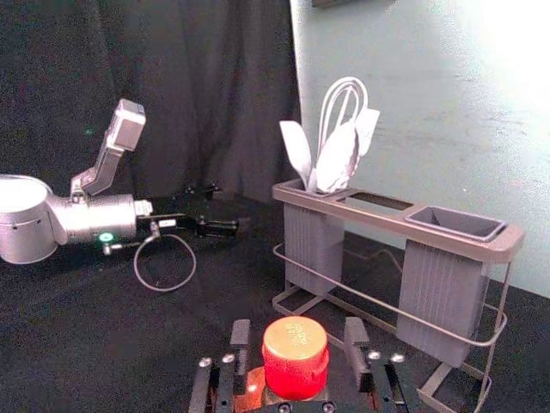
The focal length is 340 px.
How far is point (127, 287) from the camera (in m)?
0.487
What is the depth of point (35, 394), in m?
0.329
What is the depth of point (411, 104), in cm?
80.7
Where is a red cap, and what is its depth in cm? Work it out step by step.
Location: (295, 348)
Opposite edges: (264, 358), (328, 358)
Span in pixels = 328 − 264 = 64 px
True span ≈ 2.9 cm
Depth = focal length × true span / span in pixels = 340 × 2.9 / 64 = 15.4 cm
